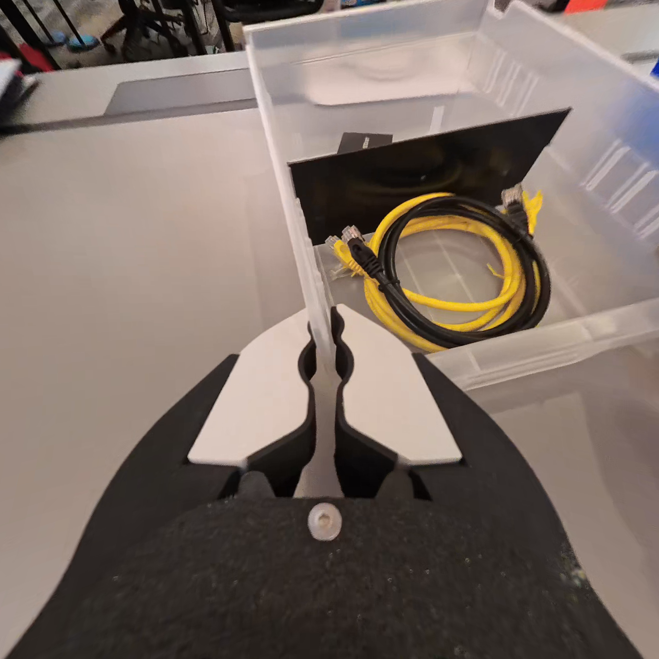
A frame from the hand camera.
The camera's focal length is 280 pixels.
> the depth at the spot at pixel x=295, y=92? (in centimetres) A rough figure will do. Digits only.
26
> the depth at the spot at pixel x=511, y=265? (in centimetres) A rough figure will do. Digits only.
21
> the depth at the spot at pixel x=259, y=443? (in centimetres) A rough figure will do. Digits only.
7
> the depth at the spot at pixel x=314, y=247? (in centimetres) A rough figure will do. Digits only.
24
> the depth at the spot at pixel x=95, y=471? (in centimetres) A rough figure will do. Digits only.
17
